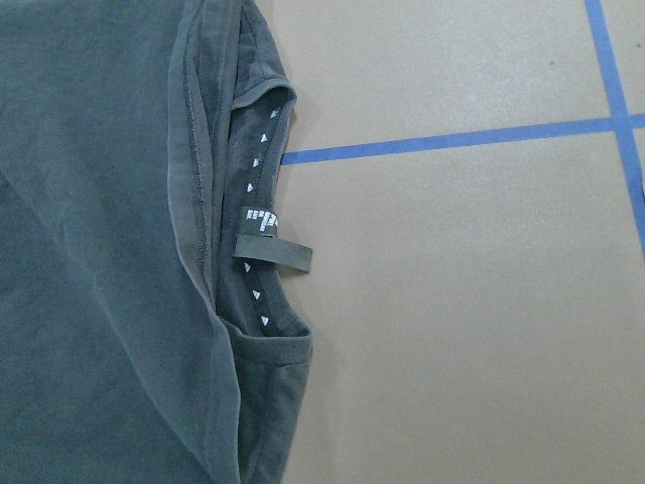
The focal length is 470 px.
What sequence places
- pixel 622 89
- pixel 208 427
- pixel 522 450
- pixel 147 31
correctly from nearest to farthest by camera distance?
pixel 522 450 → pixel 208 427 → pixel 622 89 → pixel 147 31

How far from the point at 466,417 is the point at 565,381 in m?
0.056

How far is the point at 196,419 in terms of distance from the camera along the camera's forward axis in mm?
280

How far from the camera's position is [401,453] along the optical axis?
253mm

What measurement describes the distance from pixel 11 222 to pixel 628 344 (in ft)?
1.386

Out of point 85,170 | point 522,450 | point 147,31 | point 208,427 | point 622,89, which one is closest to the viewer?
point 522,450

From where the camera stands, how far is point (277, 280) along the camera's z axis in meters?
0.299

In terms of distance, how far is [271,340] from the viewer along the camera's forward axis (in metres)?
0.282

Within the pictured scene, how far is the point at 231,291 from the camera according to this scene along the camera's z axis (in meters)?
0.302

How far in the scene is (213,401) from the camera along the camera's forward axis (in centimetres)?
28.0

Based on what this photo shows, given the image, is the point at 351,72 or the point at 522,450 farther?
the point at 351,72

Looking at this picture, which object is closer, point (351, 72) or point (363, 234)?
point (363, 234)

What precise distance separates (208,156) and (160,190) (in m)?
0.043

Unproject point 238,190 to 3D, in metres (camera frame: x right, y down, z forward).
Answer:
(-0.060, -0.036, 0.328)

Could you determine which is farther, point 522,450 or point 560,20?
point 560,20

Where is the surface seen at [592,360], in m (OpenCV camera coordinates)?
(0.144, 0.064, 0.249)

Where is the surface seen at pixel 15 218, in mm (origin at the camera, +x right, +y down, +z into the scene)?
(-237, -17, 358)

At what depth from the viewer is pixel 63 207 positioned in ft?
1.149

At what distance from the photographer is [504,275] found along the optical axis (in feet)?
0.897

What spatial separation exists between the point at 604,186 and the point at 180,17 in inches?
14.10

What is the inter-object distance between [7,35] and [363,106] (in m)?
0.368

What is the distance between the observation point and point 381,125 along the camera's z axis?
326 mm

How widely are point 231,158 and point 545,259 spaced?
219 mm
